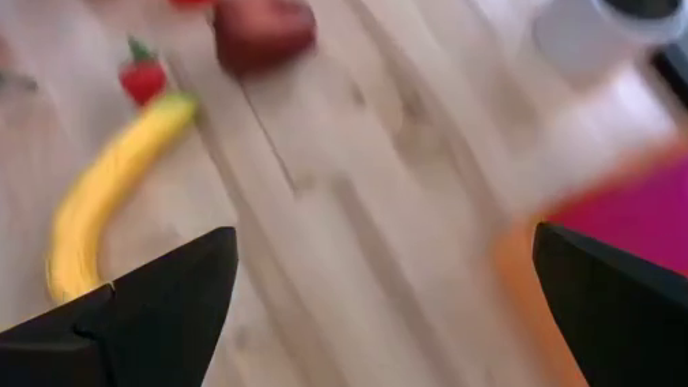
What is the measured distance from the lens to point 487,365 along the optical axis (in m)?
0.319

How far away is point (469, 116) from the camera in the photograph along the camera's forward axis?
37.3cm

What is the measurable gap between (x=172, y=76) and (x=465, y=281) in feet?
0.908

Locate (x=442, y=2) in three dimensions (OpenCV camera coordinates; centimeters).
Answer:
(9.1, -17.7, 40.3)

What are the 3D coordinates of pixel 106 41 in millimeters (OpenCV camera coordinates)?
(-189, -121, 352)

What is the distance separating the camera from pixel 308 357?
30.8 cm

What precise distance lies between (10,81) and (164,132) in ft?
0.439

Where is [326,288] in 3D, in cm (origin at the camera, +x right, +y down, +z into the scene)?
(-1.3, 6.7, 32.1)

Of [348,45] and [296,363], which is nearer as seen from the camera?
[296,363]

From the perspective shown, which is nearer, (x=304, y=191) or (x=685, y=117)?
(x=304, y=191)

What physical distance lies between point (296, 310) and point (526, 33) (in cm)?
32.0

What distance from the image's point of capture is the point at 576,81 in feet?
1.294

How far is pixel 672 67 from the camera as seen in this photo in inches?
15.88

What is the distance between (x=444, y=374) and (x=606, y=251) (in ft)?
0.833

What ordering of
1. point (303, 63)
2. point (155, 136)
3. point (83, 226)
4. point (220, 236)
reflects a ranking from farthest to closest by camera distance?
point (303, 63) > point (155, 136) > point (83, 226) > point (220, 236)

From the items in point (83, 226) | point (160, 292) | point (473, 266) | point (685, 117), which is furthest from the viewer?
point (685, 117)

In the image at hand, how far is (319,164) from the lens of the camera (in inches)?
13.62

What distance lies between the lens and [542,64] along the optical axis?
0.396 meters

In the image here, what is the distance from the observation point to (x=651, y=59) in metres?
0.411

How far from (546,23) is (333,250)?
0.277 m

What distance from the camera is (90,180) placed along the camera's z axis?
28.9 centimetres

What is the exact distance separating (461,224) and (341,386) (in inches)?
5.78

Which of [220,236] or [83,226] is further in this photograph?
[83,226]
